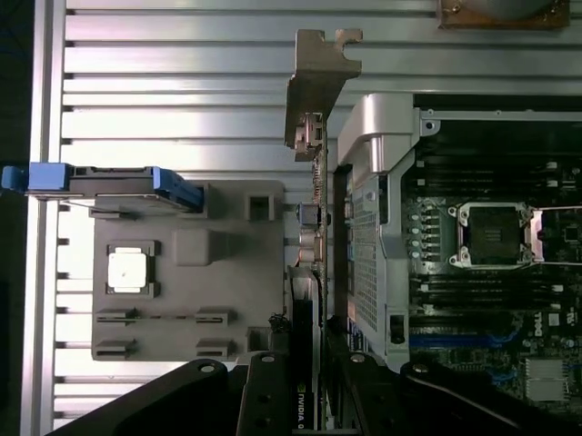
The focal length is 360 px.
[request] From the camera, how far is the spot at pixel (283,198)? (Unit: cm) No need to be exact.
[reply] 42 cm.
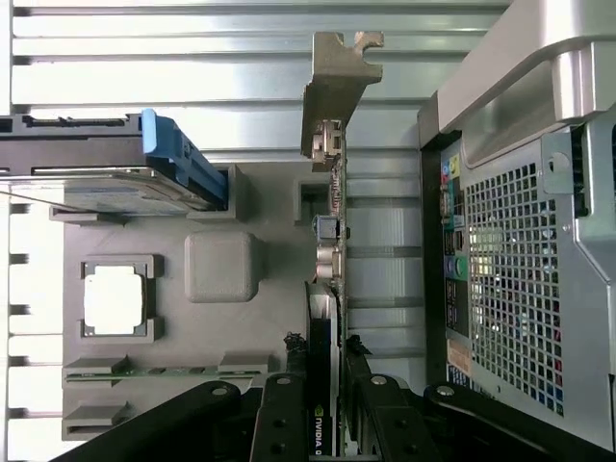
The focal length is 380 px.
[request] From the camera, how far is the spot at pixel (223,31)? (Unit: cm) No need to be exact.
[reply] 31 cm.
